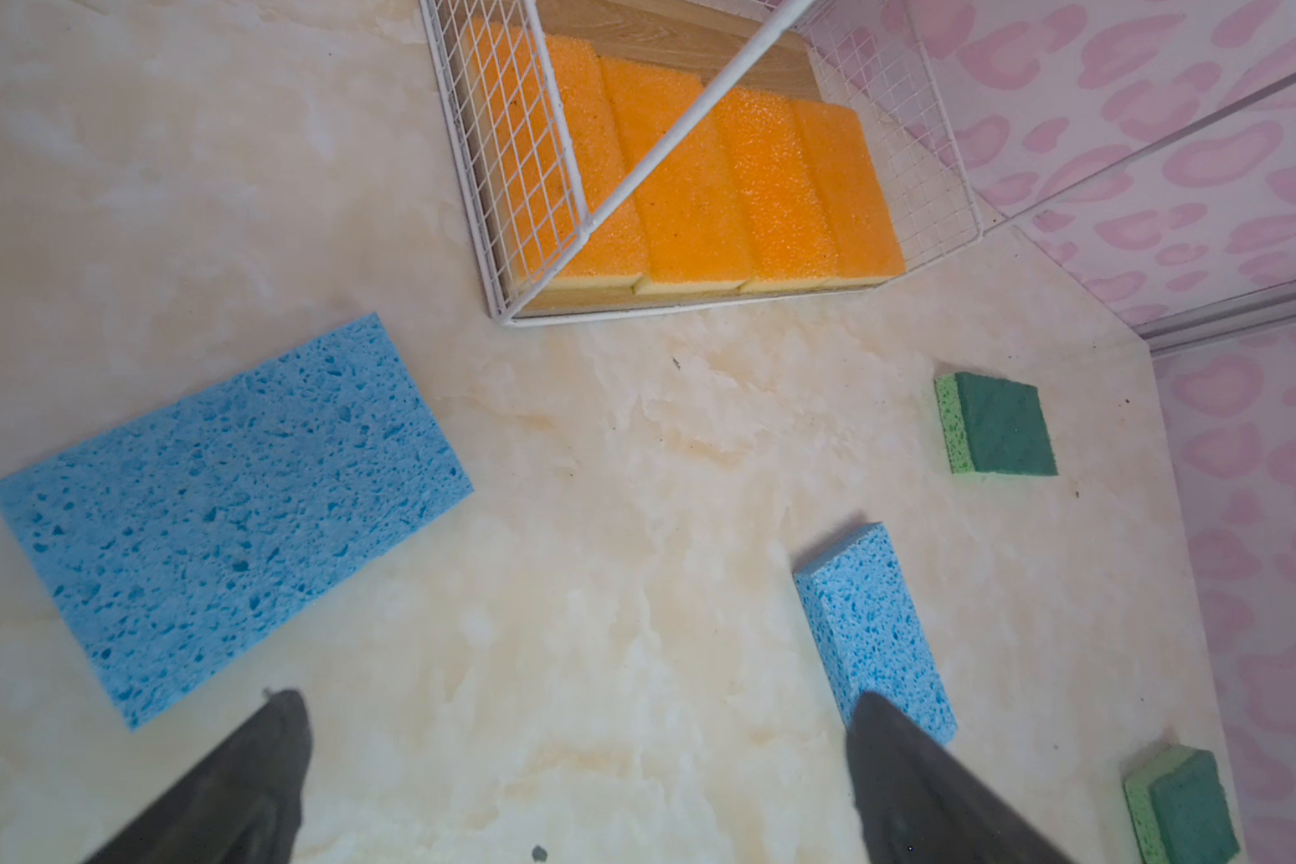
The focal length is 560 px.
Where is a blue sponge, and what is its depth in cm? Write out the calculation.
Pixel: (195, 522)
Endpoints: (181, 400), (302, 608)
Span in pixels = sqrt((302 - 181)**2 + (608 - 400)**2) = 241 px
True span ~ 7.3 cm
Distance = focal length * true span / span in pixels = 560 * 7.3 / 241 = 17.0 cm
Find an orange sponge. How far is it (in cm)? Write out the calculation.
Pixel: (792, 244)
Endpoints: (760, 92), (792, 289)
Span in pixels = sqrt((792 - 760)**2 + (289 - 92)**2) = 200 px
True span ~ 11.9 cm
Distance = focal length * true span / span in pixels = 560 * 11.9 / 200 = 33.3 cm
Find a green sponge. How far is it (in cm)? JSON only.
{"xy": [993, 421], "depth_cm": 42.0}
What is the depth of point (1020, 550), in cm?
43.5
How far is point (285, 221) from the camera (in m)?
0.225
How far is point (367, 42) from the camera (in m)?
0.261
